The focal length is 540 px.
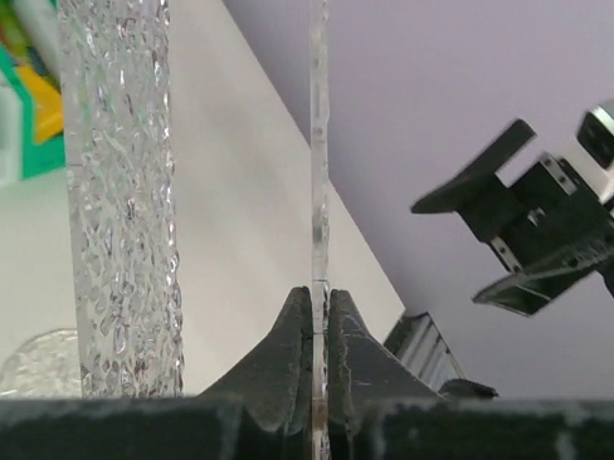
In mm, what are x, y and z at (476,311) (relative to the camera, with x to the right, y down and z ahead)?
(290, 139, 910)

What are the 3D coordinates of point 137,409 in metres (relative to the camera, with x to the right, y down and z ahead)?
(-0.011, 0.011, 0.034)

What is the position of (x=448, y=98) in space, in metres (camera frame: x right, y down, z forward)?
(0.218, -0.202, 0.822)

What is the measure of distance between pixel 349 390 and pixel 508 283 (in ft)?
1.171

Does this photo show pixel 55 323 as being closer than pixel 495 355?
Yes

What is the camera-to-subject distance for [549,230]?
1.462 feet

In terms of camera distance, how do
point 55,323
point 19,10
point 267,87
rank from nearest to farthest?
point 55,323, point 19,10, point 267,87

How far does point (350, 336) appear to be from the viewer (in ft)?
0.343

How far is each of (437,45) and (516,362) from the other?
54.0cm

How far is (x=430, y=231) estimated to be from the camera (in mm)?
899

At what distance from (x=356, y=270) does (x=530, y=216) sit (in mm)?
399

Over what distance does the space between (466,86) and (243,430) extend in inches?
33.03

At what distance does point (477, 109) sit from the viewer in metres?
0.810

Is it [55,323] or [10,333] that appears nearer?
[10,333]

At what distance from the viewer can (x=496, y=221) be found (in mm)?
472

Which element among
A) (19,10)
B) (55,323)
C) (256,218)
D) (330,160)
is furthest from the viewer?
(330,160)

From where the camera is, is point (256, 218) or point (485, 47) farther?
point (485, 47)

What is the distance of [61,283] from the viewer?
45.1 centimetres

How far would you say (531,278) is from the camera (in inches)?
16.05

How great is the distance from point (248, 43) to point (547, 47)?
48.0 centimetres

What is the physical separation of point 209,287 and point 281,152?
30.1 centimetres

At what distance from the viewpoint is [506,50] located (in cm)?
76.9

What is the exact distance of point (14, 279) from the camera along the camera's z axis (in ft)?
1.387
